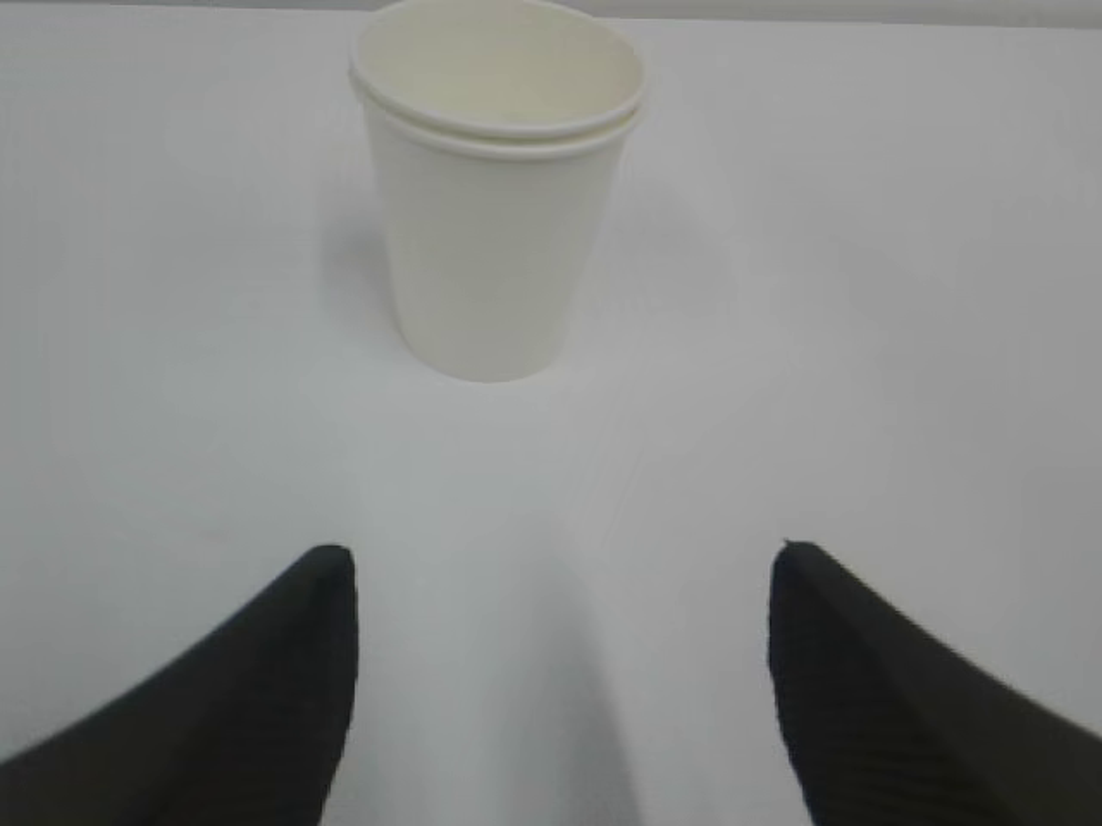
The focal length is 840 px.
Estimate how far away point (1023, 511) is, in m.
0.235
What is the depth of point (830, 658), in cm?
9.7
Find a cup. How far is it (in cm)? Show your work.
Position in the image: (496, 190)
Endpoints: (369, 144), (599, 222)
Apparent span = sqrt((599 - 369)^2 + (222 - 144)^2) = 243 px
Actual span: about 6.1 cm
Distance from the camera = focal length * actual span / apparent span = 840 * 6.1 / 243 = 21.1 cm
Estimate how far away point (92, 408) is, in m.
0.225
